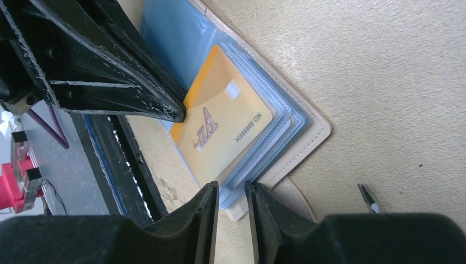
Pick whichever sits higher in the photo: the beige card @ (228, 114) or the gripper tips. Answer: The beige card @ (228, 114).
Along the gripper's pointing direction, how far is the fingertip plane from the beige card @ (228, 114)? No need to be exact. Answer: 2 centimeters.
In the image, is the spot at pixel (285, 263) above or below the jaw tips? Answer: Below.
